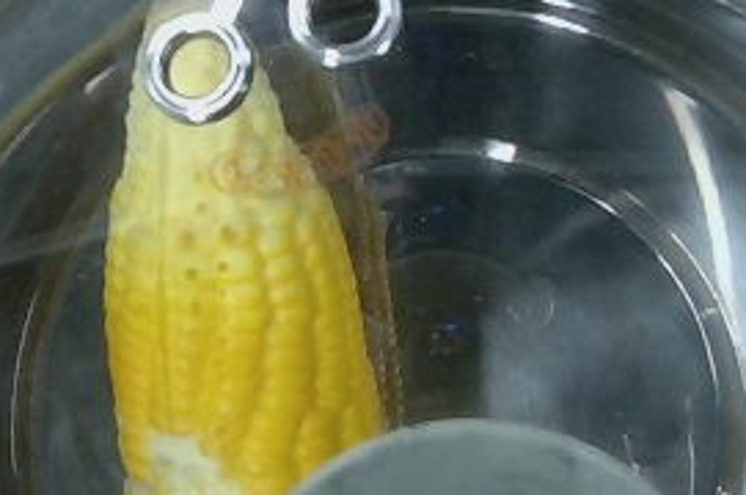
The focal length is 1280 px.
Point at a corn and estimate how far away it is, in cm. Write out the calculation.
Position in the image: (235, 334)
Endpoints: (111, 360), (363, 331)
Apparent size = √((363 − 111)² + (360 − 331)²) = 254 px
True size ≈ 4.2 cm
Distance = focal length × true size ÷ apparent size = 1280 × 4.2 ÷ 254 = 21.2 cm
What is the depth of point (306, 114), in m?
0.21
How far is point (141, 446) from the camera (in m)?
0.21
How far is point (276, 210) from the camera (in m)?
0.20
